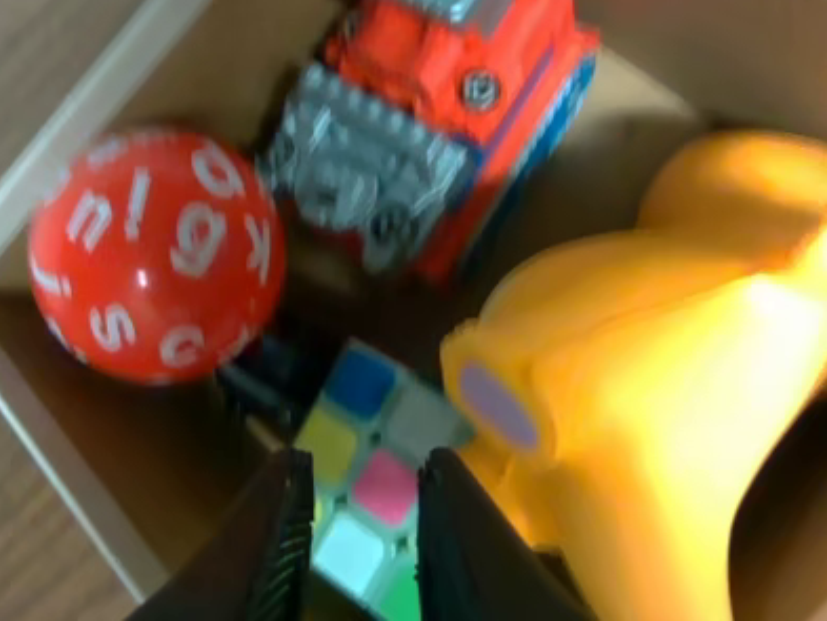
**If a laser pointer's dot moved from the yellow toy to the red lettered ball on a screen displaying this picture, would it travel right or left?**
left

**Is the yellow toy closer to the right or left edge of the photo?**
right

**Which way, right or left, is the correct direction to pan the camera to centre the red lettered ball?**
left

